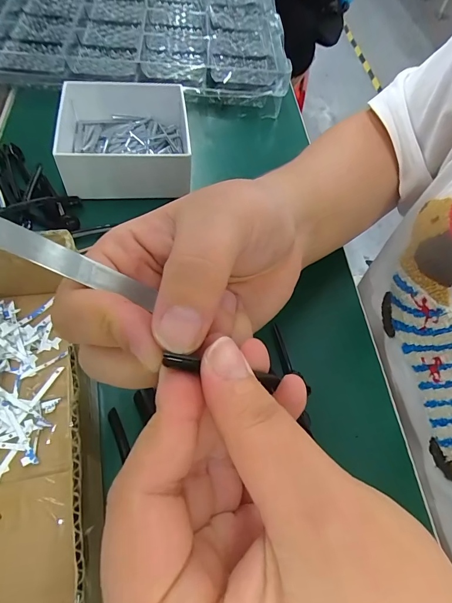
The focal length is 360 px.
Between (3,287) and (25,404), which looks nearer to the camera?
(25,404)

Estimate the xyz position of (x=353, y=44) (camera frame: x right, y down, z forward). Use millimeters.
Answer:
(701, -1417, 1963)

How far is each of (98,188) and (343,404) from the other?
0.27 meters

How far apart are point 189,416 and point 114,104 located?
1.075 feet

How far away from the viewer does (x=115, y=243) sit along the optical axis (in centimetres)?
13.7

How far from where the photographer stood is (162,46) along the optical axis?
1.292 ft

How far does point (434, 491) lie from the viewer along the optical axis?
0.708ft

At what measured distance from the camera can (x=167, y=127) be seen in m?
0.35

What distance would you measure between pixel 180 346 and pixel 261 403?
0.092ft

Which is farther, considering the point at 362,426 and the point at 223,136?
the point at 223,136

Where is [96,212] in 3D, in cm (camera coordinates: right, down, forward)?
(-11.2, -7.7, 30.7)

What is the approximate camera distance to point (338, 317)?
0.31 meters

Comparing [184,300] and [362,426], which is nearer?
[184,300]

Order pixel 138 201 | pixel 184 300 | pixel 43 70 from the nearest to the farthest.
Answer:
pixel 184 300
pixel 138 201
pixel 43 70

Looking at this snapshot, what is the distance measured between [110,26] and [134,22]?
0.094 ft

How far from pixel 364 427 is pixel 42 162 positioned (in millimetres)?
345

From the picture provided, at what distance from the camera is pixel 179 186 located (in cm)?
30.4

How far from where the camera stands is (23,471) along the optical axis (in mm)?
193

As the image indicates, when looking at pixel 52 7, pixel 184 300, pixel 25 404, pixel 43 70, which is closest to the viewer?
pixel 184 300

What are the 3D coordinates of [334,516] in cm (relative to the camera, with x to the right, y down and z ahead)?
(2.4, 4.7, 7.7)

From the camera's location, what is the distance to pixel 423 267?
0.702 ft

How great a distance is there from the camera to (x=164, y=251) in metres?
0.14

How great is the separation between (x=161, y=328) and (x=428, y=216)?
7.53 inches
